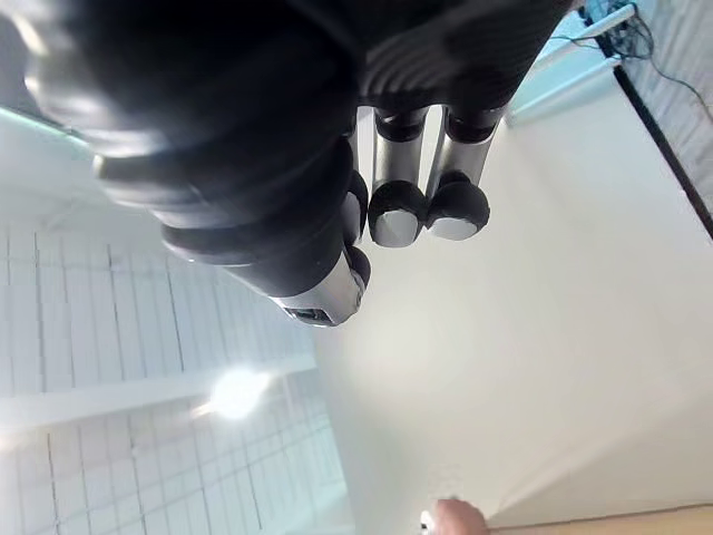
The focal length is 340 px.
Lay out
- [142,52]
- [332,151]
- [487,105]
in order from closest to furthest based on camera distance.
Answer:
1. [142,52]
2. [332,151]
3. [487,105]

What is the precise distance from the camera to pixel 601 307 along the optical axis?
2.776 feet

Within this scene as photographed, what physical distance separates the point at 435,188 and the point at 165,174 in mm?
98

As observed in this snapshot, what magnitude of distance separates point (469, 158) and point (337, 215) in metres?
0.068

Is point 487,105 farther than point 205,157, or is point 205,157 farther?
point 487,105

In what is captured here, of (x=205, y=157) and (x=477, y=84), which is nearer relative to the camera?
(x=205, y=157)

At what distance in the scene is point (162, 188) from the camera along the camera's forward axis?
0.052 meters

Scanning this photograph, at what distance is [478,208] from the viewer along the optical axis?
11.7 centimetres

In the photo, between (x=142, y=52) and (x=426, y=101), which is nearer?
(x=142, y=52)

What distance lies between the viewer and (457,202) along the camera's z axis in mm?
117

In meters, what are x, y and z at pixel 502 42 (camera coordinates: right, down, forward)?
(0.032, -0.049, 0.070)

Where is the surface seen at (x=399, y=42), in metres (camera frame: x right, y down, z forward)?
(0.010, -0.044, 0.063)

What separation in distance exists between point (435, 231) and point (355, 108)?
0.223ft

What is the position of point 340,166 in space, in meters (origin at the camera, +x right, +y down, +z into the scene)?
(-0.001, -0.023, 0.068)

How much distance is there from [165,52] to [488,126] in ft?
0.317

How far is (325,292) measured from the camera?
0.092 metres

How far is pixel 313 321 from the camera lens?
0.345 feet

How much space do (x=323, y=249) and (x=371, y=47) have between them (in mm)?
40

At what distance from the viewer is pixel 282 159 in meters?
0.055

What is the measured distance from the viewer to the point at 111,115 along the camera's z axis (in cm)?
4.3

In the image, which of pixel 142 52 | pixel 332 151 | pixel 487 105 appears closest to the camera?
pixel 142 52

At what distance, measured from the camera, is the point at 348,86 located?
0.057 m

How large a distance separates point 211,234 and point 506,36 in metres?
0.071
